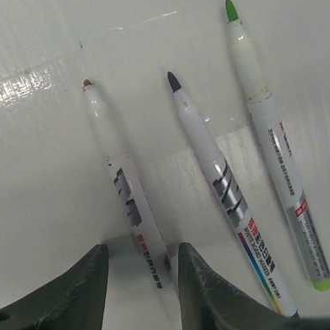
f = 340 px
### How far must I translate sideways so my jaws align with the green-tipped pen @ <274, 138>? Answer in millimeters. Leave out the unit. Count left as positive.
-52

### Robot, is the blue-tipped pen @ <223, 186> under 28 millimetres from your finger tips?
No.

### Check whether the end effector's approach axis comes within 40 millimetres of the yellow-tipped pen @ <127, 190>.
Yes.

